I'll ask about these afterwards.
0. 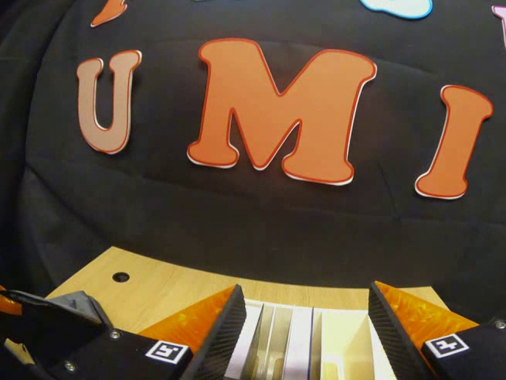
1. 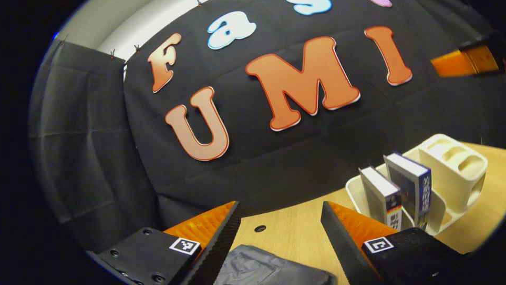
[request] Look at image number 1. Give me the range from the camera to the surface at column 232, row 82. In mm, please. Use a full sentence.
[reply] The surface at column 232, row 82 lies at roughly 633 mm from the camera.
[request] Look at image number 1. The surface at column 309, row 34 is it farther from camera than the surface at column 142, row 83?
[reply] No.
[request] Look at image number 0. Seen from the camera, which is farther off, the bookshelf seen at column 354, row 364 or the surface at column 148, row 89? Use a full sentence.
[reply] Comparing how far the bookshelf seen at column 354, row 364 and the surface at column 148, row 89 are from the camera, the farther is the surface at column 148, row 89.
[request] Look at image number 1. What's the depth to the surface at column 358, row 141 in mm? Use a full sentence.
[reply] The surface at column 358, row 141 has a depth from the camera of 594 mm.
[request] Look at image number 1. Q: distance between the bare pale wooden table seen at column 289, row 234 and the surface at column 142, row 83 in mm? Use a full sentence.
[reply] Taking depth into account, the bare pale wooden table seen at column 289, row 234 and the surface at column 142, row 83 are 1130 mm apart.
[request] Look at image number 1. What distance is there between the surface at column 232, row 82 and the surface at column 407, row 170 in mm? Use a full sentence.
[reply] The surface at column 232, row 82 and the surface at column 407, row 170 are 653 mm apart.
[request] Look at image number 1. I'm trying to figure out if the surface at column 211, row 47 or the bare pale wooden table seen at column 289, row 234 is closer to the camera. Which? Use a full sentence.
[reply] Of the two, the surface at column 211, row 47 and the bare pale wooden table seen at column 289, row 234, the one nearest the camera is the bare pale wooden table seen at column 289, row 234.
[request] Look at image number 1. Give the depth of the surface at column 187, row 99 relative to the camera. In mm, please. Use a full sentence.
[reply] The surface at column 187, row 99 sits 711 mm from the camera.
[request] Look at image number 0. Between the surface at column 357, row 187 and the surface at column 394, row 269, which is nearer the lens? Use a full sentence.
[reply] Looking at the surface at column 394, row 269 and the surface at column 357, row 187, what sits nearer the lens is the surface at column 357, row 187.
